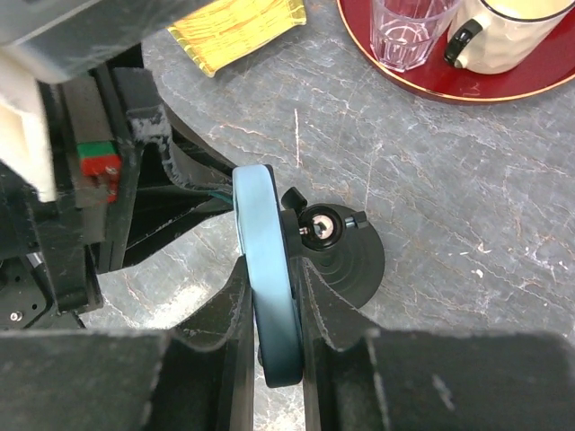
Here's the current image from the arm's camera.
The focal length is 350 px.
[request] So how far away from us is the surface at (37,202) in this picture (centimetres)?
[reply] About 8.8 cm.
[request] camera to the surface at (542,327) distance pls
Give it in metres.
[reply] About 0.323 m from the camera.
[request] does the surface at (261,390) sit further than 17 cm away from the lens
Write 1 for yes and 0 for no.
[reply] 1
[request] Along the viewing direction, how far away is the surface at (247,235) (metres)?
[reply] The camera is 0.108 m from the surface at (247,235).
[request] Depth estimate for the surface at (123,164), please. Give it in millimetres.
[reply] It's 92 mm away.
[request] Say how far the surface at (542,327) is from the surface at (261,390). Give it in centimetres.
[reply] approx 27.1 cm
